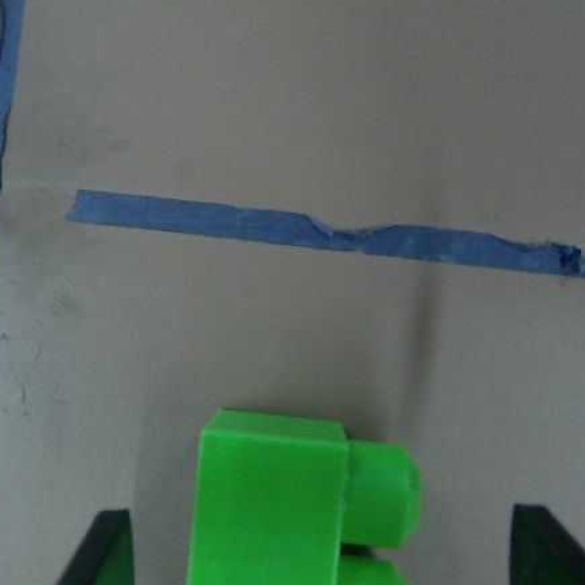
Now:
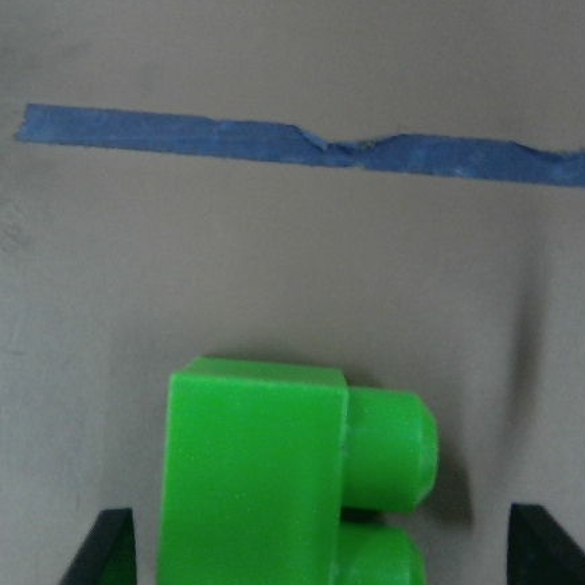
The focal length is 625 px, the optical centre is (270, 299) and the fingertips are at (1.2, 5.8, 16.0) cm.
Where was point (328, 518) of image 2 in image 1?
[330, 552]
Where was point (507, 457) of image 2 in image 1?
[481, 503]
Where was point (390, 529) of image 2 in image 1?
[381, 562]
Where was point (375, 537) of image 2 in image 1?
[368, 568]
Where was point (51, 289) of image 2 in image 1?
[94, 348]
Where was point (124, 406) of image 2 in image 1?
[153, 450]
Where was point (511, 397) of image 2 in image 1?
[485, 451]
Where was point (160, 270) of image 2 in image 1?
[188, 335]
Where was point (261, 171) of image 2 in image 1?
[277, 252]
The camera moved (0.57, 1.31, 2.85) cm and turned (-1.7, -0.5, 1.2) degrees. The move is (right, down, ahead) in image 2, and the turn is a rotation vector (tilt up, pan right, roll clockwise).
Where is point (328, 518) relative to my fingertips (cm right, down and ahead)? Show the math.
Match in image 1: (330, 552)
Lens distortion: small
Corrected for the turn = (330, 552) rotated by (1.7, 0.5, -1.2) degrees = (340, 530)
Disparity in x = 340 - 328 = 12 px
Pixels from centre = 340 - 270 = 70 px
Depth = (focal length × move right - pixels from centre × move ahead) / disparity = (625 × 0.57 - 70 × 2.85) / 12 = (356.25 - 199.5) / 12 = 156.75 / 12 = 13.1 cm
Right of the camera = (x - centre x) × depth / focal length = (328 - 270) × 13.1 / 625 = 1.2 cm
Down from the camera = (y - centre y) × depth / focal length = (518 - 299) × 13.1 / 625 = 4.6 cm
From the fingertips = (right, down, depth) - fingertips = (1.2, 4.6, 13.1) - (1.2, 5.8, 16.0) = (0.0, -1.2, -2.9) cm
Would the fingertips close on that exact spot? maybe
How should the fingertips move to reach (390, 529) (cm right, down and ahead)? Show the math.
Match in image 1: (381, 562)
Lens distortion: small
Corrected for the turn = (381, 562) rotated by (1.7, 0.5, -1.2) degrees = (391, 538)
Disparity in y = 538 - 529 = 9 px, too small to triangulate
Depth ≈ 14.7 cm
Right of the camera = (x - centre x) × depth / focal length = (390 - 270) × 14.7 / 625 = 2.8 cm
Down from the camera = (y - centre y) × depth / focal length = (529 - 299) × 14.7 / 625 = 5.4 cm
From the fingertips = (right, down, depth) - fingertips = (2.8, 5.4, 14.7) - (1.2, 5.8, 16.0) = (1.6, -0.4, -1.3) cm
Would the fingertips close on that exact spot? yes
